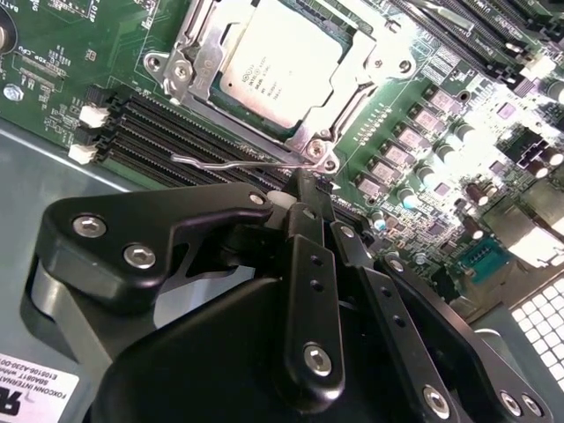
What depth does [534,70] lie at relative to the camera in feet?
0.441

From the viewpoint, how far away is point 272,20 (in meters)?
0.136

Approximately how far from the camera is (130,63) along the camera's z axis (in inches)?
6.01

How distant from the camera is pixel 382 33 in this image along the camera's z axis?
0.142 metres

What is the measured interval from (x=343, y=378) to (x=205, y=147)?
0.134 metres

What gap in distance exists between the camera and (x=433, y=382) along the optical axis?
0.070 m

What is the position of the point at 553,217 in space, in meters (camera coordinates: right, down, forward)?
(0.129, 0.004, 0.163)

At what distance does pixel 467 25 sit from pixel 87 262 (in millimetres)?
159

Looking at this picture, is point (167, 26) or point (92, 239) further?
point (167, 26)

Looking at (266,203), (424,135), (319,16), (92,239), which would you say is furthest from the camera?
(424,135)

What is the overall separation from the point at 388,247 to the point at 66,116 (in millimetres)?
184

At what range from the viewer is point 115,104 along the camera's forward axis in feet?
0.489

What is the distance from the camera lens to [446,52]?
0.148 m

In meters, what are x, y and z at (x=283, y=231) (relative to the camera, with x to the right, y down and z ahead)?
(0.001, 0.007, 0.113)

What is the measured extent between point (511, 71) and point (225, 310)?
0.145 metres

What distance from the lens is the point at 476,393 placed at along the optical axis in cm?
8.2

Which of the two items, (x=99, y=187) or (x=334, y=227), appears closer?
(x=334, y=227)

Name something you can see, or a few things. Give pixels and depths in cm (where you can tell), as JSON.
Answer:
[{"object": "chip", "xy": [274, 65], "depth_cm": 14.5}, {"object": "thin bent wire lever", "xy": [218, 165]}, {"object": "cover", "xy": [208, 67], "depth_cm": 14.6}]
